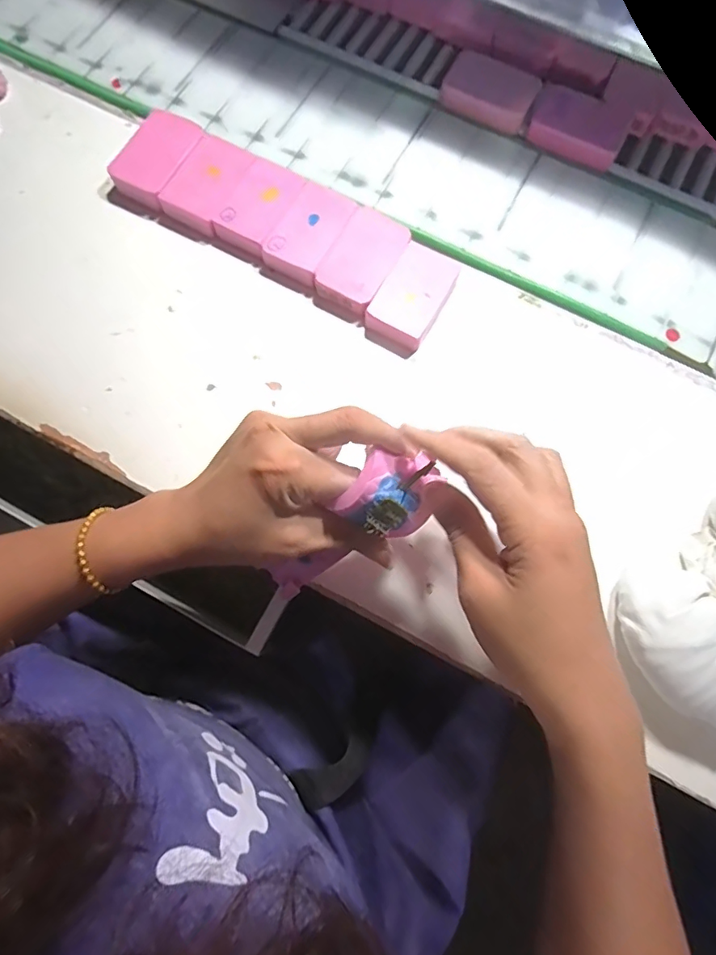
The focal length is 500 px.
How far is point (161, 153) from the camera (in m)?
0.37
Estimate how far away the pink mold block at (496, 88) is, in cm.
40.0
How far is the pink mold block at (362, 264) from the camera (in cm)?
35.8
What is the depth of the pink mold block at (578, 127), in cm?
39.0
